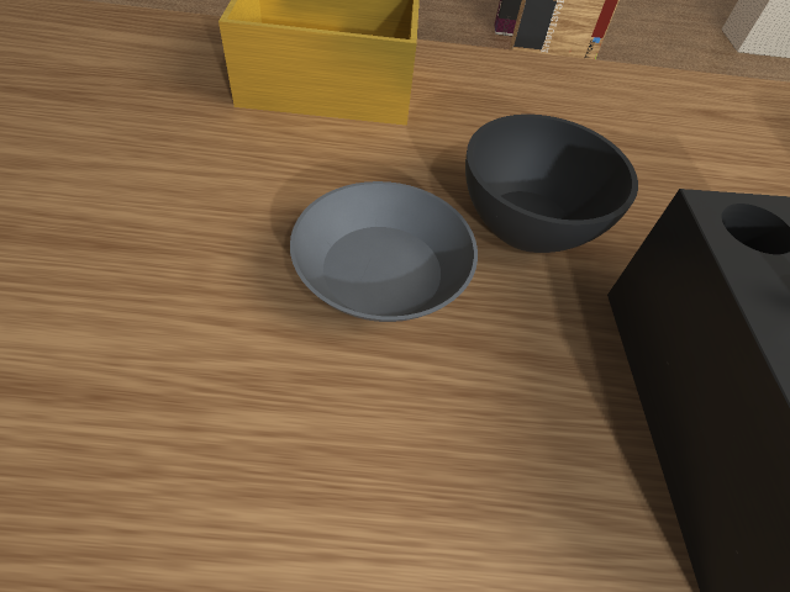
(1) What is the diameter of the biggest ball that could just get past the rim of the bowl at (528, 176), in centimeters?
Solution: roughly 8.4 centimetres
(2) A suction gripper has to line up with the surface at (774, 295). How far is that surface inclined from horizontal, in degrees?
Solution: roughly 0°
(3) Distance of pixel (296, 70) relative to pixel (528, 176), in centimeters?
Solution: roughly 16.2 centimetres
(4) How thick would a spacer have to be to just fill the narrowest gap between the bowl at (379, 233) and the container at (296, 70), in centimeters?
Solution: roughly 9.2 centimetres
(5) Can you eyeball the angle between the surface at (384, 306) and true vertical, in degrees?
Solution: roughly 90°
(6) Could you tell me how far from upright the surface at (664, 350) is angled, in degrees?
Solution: roughly 0°
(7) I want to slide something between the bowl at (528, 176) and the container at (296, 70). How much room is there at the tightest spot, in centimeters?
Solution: roughly 7.1 centimetres
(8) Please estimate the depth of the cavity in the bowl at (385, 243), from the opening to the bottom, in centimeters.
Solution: roughly 1.9 centimetres
